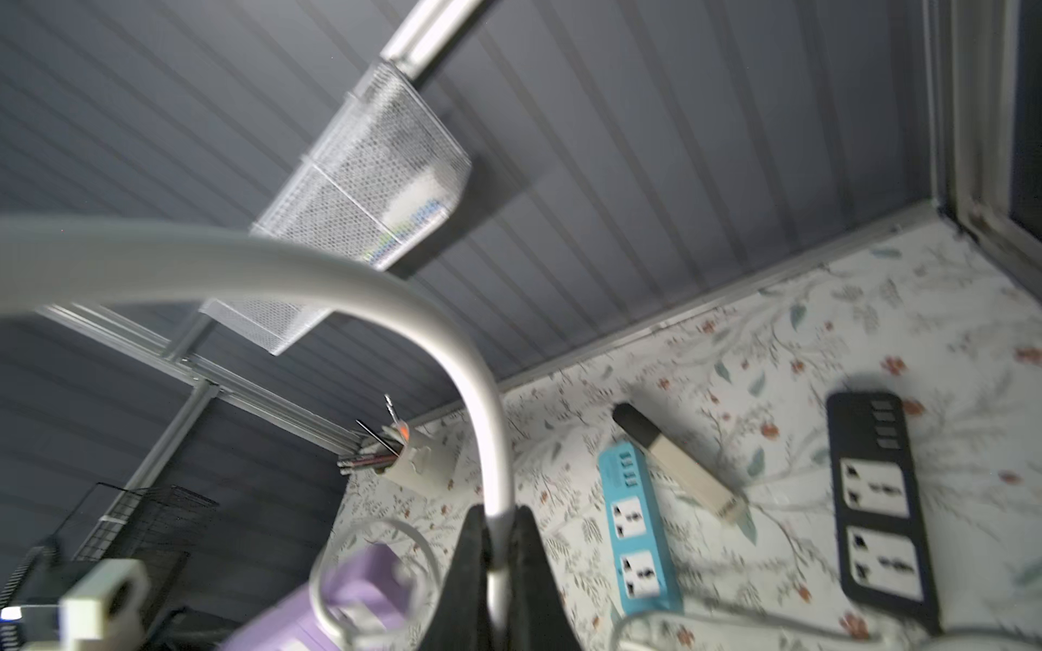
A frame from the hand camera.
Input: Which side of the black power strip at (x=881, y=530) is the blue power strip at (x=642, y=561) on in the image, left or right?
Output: Left.
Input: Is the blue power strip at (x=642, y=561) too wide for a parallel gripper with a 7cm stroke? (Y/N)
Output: N.
